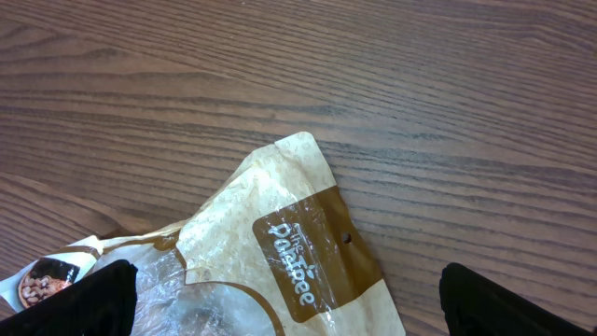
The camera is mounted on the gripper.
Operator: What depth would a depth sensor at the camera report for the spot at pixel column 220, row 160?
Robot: About 0.222 meters
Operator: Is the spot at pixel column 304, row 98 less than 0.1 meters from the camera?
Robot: No
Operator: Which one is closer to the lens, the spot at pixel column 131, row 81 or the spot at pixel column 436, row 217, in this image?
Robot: The spot at pixel column 436, row 217
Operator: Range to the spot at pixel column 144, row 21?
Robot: About 0.238 meters
